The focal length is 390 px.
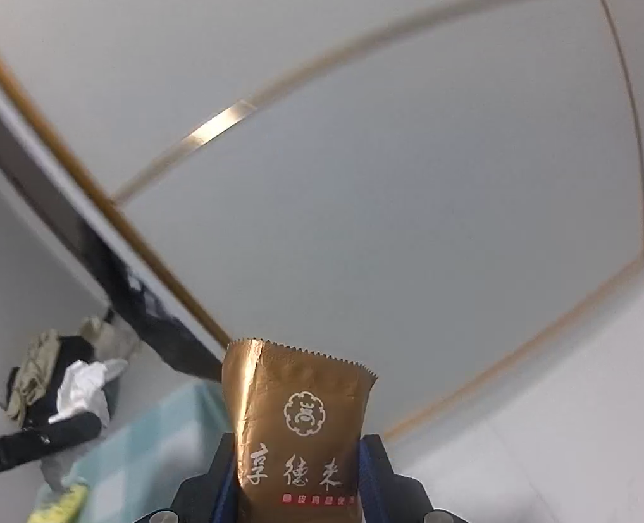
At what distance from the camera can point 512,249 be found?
52.0cm

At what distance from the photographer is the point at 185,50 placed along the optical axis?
32.9 cm

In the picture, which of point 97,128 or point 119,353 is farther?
point 119,353

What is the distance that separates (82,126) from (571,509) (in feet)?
2.767

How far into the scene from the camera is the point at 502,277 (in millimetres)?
538

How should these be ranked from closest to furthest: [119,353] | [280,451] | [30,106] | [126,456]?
[280,451] → [30,106] → [126,456] → [119,353]

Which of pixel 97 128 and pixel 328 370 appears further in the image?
pixel 97 128

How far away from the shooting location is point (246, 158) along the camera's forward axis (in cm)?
38.8

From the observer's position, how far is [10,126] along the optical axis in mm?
297

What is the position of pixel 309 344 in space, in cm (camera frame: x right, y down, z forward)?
(-1.6, 10.8, 49.7)

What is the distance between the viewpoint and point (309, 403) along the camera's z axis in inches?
4.09

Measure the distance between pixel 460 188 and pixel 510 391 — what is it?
0.430 m

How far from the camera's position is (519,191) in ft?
1.587

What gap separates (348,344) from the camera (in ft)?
1.686

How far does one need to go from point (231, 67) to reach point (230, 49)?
0.020 meters

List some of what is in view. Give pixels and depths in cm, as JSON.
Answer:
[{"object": "gold wrapper", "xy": [296, 449], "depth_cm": 9.7}]

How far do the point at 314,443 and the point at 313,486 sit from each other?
0.012m

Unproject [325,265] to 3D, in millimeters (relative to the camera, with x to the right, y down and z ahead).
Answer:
(4, 4, 458)
